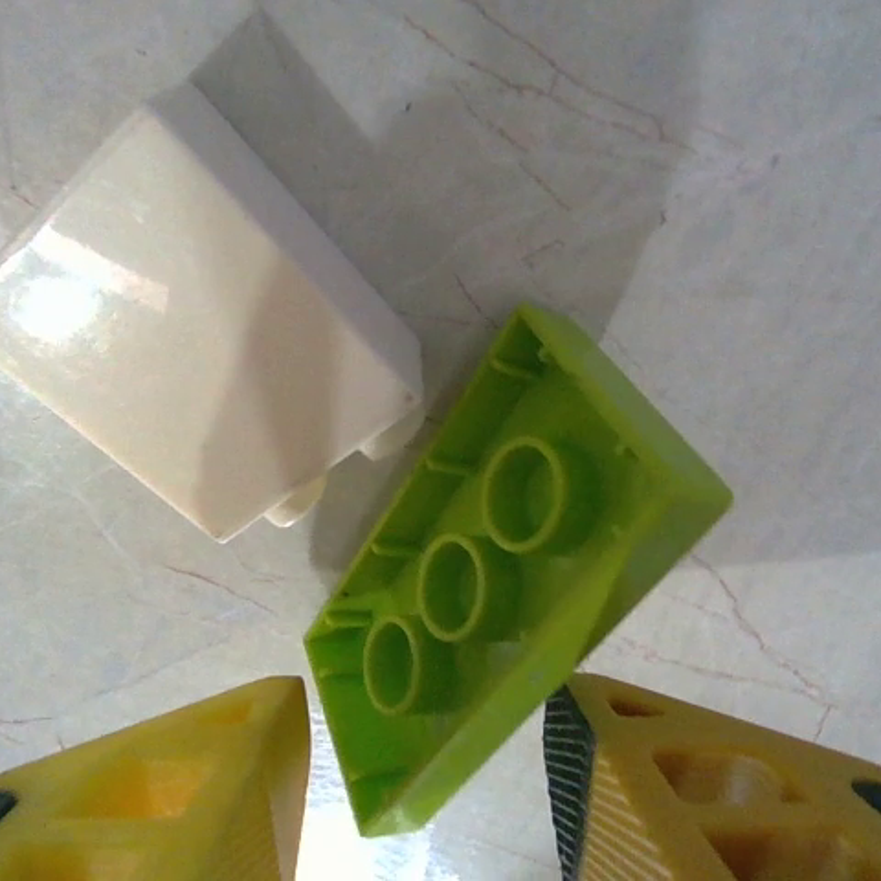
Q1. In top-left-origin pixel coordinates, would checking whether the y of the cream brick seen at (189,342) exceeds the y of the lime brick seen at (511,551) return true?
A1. no

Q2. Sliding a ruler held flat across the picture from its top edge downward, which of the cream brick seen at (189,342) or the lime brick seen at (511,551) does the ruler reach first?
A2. the cream brick

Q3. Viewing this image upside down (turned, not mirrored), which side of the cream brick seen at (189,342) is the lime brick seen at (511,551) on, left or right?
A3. left

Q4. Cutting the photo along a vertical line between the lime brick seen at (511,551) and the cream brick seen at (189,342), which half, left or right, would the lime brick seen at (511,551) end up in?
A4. right

